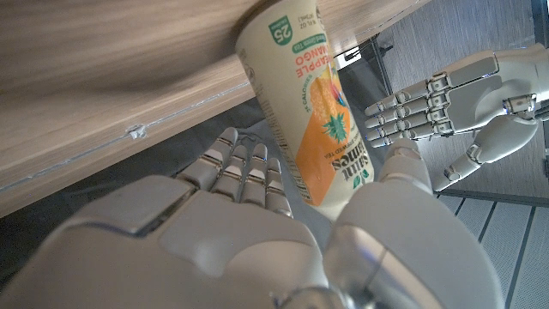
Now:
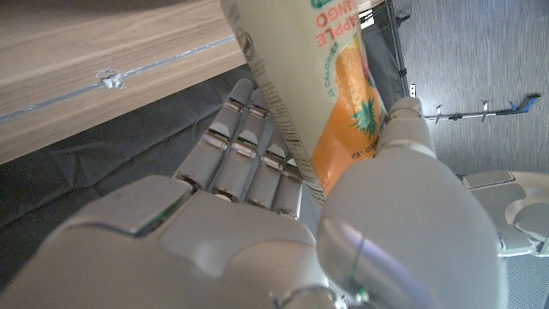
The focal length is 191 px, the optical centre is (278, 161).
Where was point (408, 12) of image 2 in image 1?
[391, 43]
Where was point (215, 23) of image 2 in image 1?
[228, 80]
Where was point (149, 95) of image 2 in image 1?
[161, 136]
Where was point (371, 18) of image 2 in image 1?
[358, 54]
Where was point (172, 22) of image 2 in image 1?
[195, 86]
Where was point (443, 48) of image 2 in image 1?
[427, 72]
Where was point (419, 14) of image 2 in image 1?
[401, 43]
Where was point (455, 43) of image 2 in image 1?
[436, 67]
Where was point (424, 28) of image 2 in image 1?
[407, 56]
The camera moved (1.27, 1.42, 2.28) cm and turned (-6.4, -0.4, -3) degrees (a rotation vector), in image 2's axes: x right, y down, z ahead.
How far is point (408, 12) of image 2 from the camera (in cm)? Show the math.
In image 1: (391, 43)
Lens distortion: small, but non-square pixels can throw off triangulation
Depth by eye ≈ 135.4 cm
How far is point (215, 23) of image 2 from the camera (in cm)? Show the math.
In image 1: (228, 80)
Lens distortion: small, but non-square pixels can throw off triangulation
Depth by eye ≈ 21.0 cm
